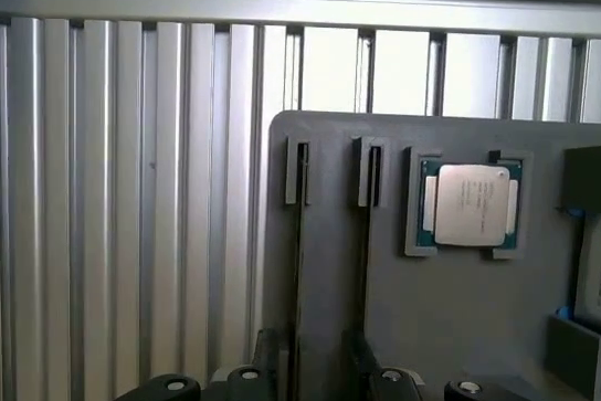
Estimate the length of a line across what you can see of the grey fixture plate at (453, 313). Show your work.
True size ~ 17.3 cm
Opposite edges: (265, 269), (573, 280)
Apparent size = sqrt((573 - 265)**2 + (280 - 269)**2) = 308 px
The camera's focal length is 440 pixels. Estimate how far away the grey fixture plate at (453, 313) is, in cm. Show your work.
Distance = focal length * true size / apparent size = 440 * 17.3 / 308 = 24.7 cm
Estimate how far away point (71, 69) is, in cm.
24.0
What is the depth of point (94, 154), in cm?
24.3
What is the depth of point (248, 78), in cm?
24.1
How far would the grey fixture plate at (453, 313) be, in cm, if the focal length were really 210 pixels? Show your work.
Distance = focal length * true size / apparent size = 210 * 17.3 / 308 = 11.8 cm
